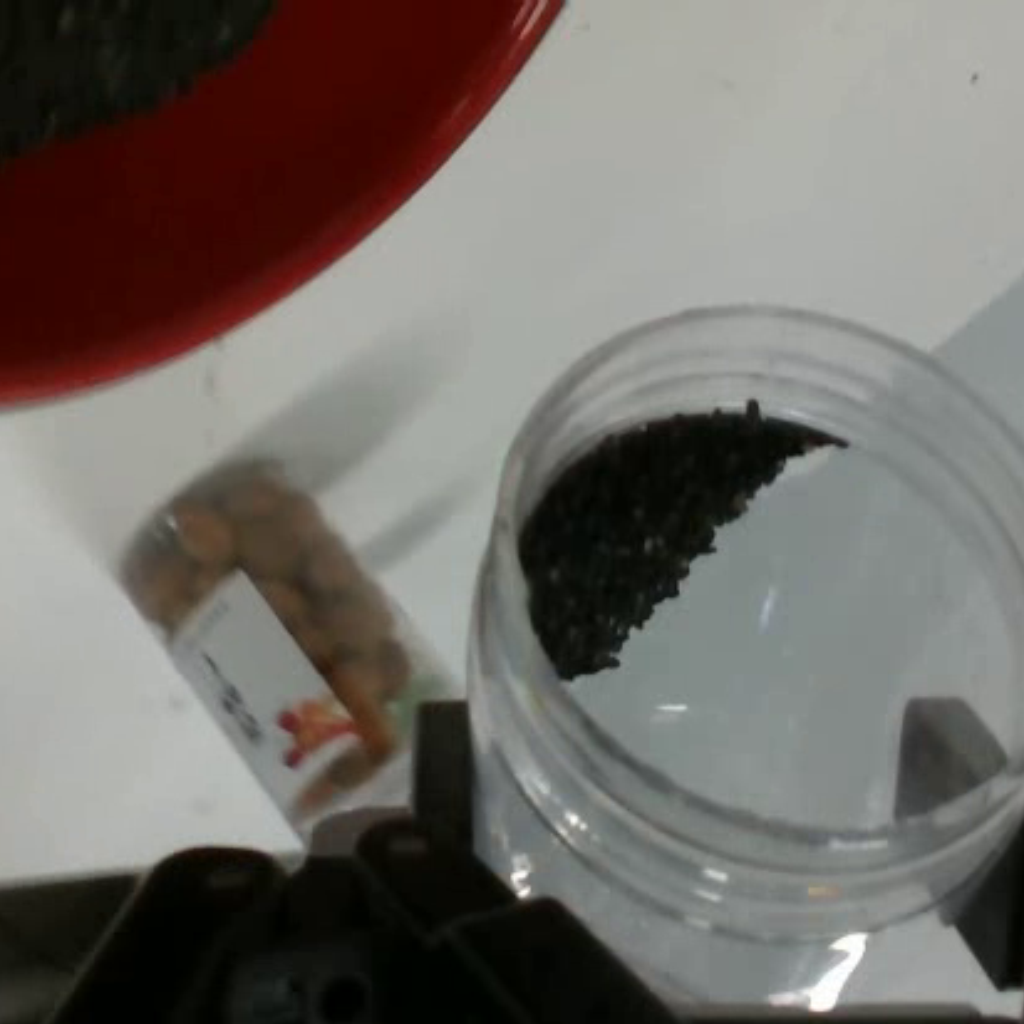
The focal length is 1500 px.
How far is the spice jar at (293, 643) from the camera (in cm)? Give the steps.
Physical span ≈ 6.0 cm
Edge pixels: (208, 705), (377, 583)
Span in the image = √((377 − 208)² + (705 − 583)²) = 208 px
Depth = focal length × physical span / span in the image = 1500 × 6.0 / 208 = 43.3 cm
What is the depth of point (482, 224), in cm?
42.1
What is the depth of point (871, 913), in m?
0.152
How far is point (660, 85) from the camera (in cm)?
42.3
